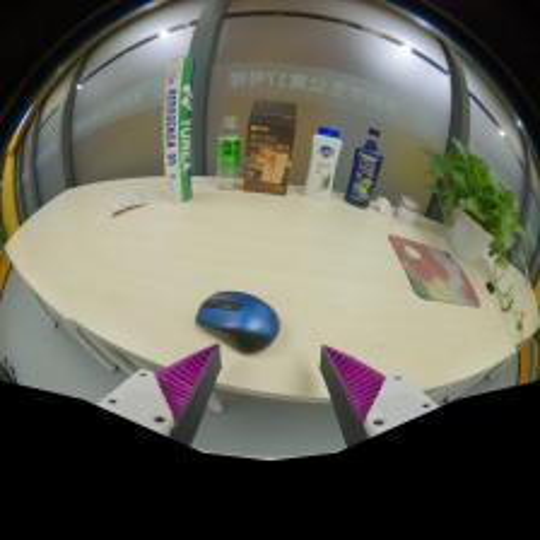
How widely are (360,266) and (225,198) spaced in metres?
0.351

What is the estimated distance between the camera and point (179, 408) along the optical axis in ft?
0.246

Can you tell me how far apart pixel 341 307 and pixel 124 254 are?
0.364m

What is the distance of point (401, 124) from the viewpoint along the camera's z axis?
490mm

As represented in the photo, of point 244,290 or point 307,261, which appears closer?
point 244,290

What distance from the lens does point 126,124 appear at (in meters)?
0.568

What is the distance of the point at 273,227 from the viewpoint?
0.404m

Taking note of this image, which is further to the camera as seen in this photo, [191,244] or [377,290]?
[191,244]

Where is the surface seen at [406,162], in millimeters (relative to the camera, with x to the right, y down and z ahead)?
(502, -394, 581)

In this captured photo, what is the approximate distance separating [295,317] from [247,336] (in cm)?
7.6

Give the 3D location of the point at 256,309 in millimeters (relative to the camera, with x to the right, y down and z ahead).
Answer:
(-14, 41, 211)

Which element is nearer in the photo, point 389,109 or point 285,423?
point 389,109

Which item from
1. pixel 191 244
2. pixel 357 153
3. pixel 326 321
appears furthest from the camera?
pixel 357 153

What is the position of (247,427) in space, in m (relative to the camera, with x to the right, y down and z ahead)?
(-0.097, 0.663, 0.691)

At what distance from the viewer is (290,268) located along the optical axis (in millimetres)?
318

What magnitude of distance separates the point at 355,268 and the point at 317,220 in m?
0.163

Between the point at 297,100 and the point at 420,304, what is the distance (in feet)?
2.216

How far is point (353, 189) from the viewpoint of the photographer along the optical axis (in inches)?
20.71

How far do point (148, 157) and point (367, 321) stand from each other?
947 millimetres

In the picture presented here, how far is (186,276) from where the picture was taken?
0.285m

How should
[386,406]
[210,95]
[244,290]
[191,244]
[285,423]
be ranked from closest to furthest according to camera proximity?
[386,406], [244,290], [191,244], [210,95], [285,423]

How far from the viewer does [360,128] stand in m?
0.546

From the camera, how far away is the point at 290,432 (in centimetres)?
68.9
